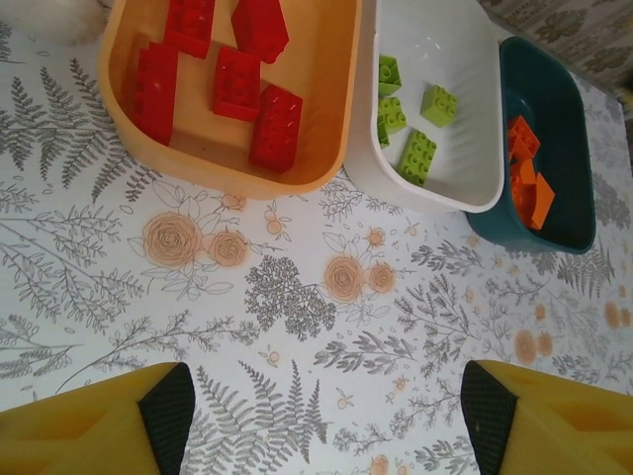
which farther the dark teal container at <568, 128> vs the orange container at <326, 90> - The dark teal container.
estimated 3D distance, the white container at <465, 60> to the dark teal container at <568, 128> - 17.5 cm.
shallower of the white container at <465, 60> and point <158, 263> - Point <158, 263>.
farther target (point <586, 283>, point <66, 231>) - Point <586, 283>.
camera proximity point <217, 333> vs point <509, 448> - Point <509, 448>.
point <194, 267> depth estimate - 27.9 cm.
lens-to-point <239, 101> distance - 29.2 cm.
